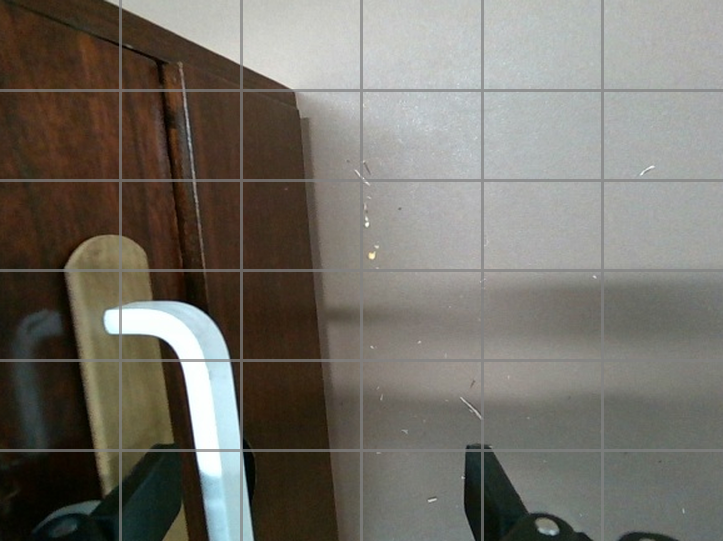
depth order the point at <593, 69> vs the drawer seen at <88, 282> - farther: The point at <593, 69>.
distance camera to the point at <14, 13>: 12 centimeters.
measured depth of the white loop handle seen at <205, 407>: 13 centimeters.
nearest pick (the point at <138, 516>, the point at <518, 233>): The point at <138, 516>.
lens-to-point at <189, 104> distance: 17 centimeters.
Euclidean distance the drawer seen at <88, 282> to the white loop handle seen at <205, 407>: 5 centimeters.
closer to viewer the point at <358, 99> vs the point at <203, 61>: The point at <203, 61>.
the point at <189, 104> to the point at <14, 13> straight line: 6 centimeters.
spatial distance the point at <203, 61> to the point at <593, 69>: 18 centimeters.
